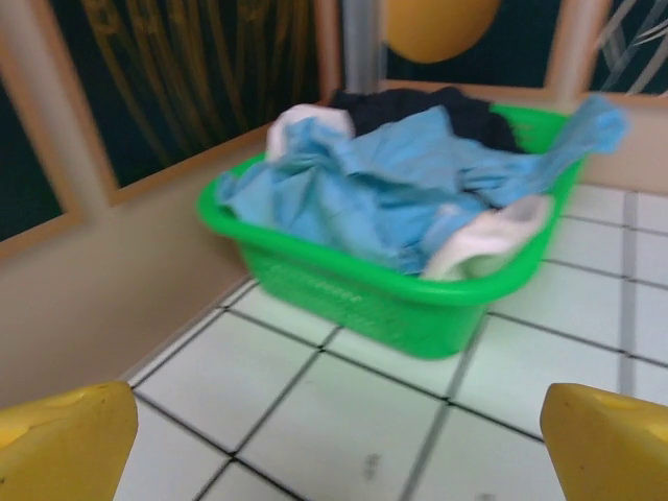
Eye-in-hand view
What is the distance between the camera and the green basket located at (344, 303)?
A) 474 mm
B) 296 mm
B) 296 mm

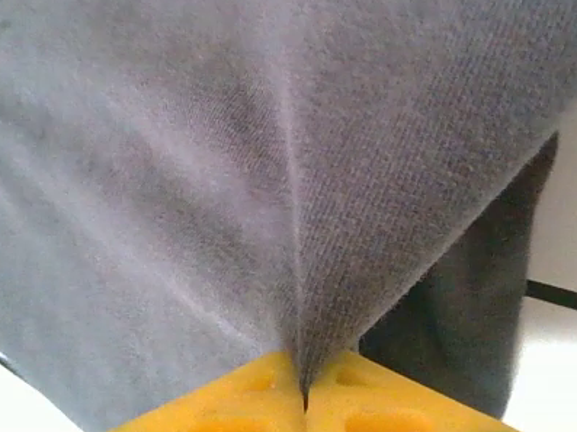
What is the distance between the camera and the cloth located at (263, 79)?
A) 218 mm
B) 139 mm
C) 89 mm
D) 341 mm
B) 139 mm

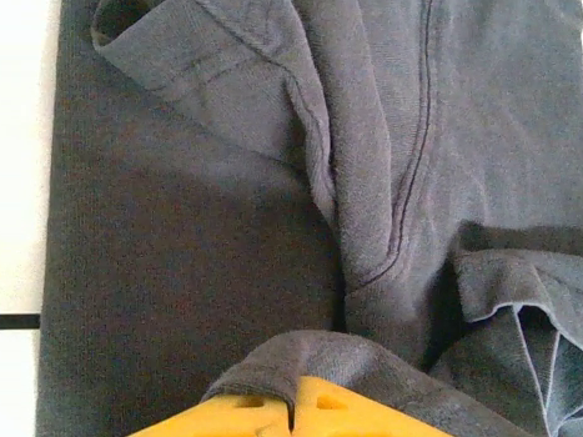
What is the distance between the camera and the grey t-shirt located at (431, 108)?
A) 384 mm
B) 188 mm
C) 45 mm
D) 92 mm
B) 188 mm

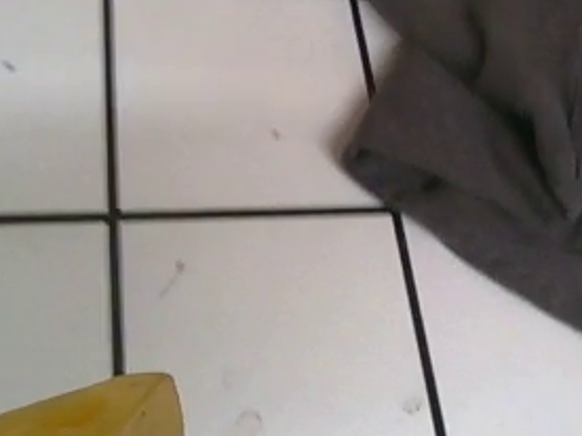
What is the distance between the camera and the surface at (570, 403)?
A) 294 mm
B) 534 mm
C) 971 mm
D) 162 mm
A) 294 mm

